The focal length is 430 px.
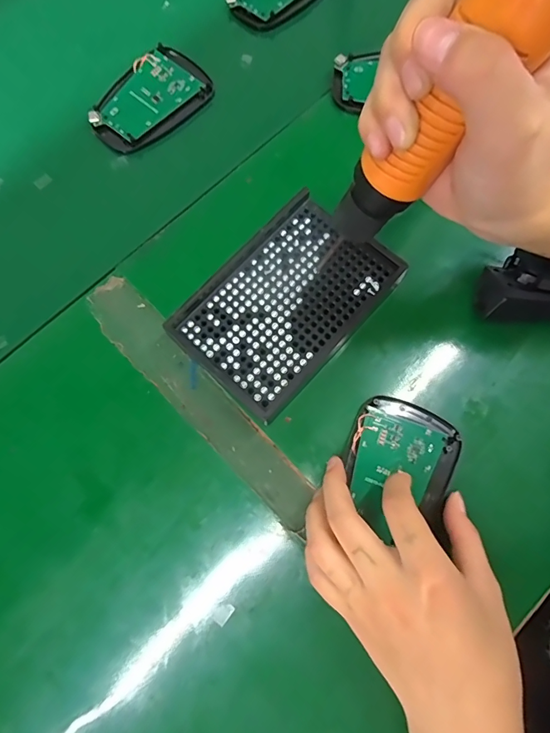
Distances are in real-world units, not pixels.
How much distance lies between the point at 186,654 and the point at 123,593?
0.167ft

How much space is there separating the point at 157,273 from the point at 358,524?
215 millimetres

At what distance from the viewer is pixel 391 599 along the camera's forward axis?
0.205m

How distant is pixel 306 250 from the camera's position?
0.958 feet

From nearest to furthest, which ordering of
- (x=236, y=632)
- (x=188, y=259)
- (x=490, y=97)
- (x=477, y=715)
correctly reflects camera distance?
(x=490, y=97), (x=477, y=715), (x=236, y=632), (x=188, y=259)

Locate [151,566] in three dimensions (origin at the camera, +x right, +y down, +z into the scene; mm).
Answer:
(-75, 121, 258)

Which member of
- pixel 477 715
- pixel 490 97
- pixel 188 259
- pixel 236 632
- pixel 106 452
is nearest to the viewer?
pixel 490 97

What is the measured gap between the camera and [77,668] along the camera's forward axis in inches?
9.59

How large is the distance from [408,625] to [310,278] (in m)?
0.204

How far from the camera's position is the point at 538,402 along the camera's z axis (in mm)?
275

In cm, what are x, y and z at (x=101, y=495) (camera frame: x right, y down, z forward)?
(-11.0, 8.2, 27.0)

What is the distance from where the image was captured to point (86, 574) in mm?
259

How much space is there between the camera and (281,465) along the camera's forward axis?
0.892ft

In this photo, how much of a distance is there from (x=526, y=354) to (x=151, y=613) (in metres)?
0.290

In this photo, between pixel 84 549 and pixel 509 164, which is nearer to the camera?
pixel 509 164

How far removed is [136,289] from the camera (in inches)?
11.94

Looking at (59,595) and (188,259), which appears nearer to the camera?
(59,595)

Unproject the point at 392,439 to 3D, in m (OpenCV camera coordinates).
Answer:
(0.074, 0.045, 0.267)

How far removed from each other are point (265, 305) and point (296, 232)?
0.058m

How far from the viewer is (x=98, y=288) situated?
0.304 metres

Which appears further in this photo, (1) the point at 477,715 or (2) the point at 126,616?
(2) the point at 126,616

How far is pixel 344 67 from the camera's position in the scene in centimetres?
33.9

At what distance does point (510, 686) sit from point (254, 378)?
0.198 meters
